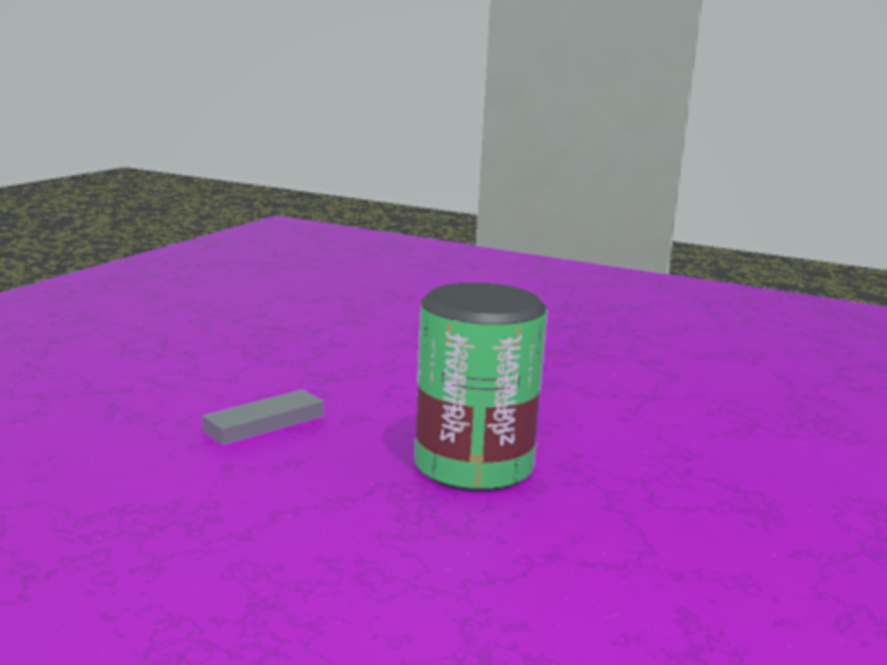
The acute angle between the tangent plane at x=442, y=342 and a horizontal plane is 90°.
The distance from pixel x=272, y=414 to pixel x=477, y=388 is 16 cm.
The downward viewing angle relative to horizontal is 18°.
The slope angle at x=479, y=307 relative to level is 2°.
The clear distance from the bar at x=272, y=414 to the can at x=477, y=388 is 9 cm.
